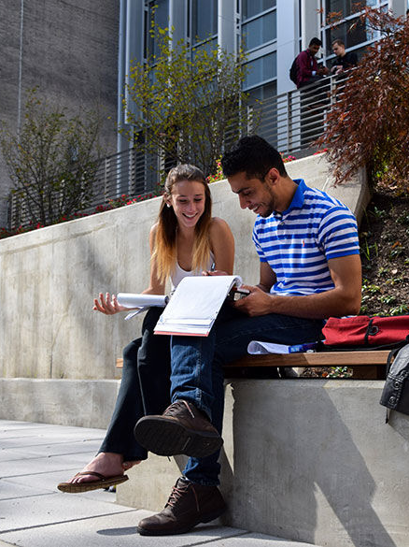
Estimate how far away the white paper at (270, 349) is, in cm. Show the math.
Edges: (247, 347), (288, 347)
True size ≈ 16.3 cm
Size in pixels = 288 − 247 = 41 px
Focal length ≈ 700 px
Distance from the camera = focal length × true size / size in pixels = 700 × 16.3 / 41 = 278.3 cm
